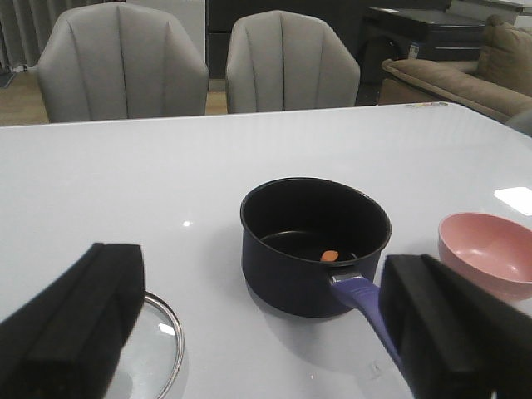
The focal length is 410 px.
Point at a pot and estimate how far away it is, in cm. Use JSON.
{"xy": [315, 243], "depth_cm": 55.2}
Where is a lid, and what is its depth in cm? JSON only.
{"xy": [159, 346], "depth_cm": 40.5}
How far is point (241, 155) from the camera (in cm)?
77.5
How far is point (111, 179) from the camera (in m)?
0.67
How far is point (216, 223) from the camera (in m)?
0.58
